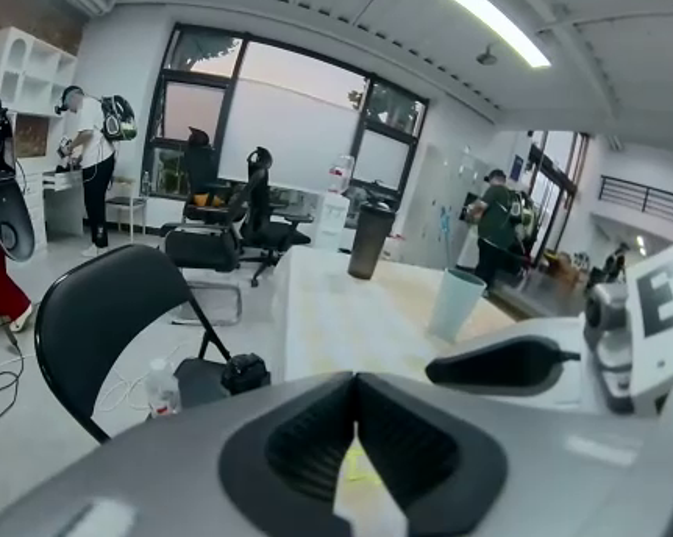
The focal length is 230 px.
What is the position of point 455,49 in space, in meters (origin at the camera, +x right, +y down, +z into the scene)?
(1.292, -2.428, 1.797)

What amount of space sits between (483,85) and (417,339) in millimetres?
3660

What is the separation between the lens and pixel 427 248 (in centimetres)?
292.9

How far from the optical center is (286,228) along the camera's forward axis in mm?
2050

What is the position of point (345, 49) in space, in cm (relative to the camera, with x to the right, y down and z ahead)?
(7.9, -255.8, 210.1)

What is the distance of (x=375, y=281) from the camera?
606 mm

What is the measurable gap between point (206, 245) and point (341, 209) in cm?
155.3

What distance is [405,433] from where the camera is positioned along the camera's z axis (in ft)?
0.245

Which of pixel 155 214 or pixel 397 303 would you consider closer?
pixel 397 303

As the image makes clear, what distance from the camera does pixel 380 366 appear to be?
12.49 inches

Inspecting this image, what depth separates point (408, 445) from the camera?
0.073 meters

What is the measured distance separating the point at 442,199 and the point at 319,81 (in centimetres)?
214.6

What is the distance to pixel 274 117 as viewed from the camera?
2.491 m

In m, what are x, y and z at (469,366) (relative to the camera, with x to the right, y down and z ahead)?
(0.096, 0.073, 0.152)

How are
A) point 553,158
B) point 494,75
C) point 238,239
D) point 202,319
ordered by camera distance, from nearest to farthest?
point 202,319
point 238,239
point 494,75
point 553,158

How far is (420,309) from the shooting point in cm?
50.9

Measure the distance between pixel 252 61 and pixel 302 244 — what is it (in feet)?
7.597

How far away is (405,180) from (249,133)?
220.7 centimetres

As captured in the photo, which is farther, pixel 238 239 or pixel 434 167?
pixel 434 167

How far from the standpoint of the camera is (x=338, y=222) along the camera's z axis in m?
2.556

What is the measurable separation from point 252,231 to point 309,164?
1441 mm

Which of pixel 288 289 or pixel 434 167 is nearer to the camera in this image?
pixel 288 289

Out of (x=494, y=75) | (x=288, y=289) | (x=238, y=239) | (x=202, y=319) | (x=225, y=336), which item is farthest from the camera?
(x=494, y=75)
